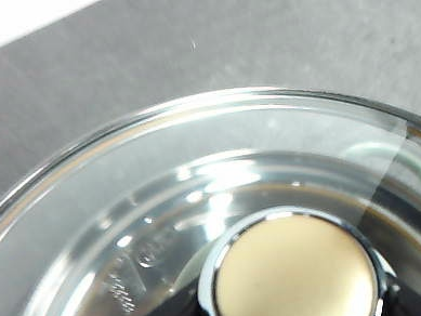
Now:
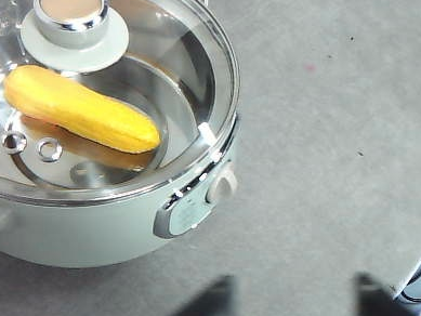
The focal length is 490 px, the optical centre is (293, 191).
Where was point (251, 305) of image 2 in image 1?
out of view
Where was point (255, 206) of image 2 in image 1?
out of view
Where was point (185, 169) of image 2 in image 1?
out of view
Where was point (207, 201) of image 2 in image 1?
out of view
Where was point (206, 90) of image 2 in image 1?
out of view
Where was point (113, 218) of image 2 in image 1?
out of view
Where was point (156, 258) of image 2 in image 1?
out of view
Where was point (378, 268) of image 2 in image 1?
out of view
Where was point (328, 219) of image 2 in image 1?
out of view
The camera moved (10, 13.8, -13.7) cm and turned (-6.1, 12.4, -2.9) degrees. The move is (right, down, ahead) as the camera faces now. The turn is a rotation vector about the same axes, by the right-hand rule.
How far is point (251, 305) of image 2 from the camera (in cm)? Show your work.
Match in image 1: out of view, so can't triangulate
Depth by eye ≈ 45.2 cm
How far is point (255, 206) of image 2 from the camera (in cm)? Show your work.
Match in image 1: out of view, so can't triangulate
Depth by eye ≈ 50.3 cm
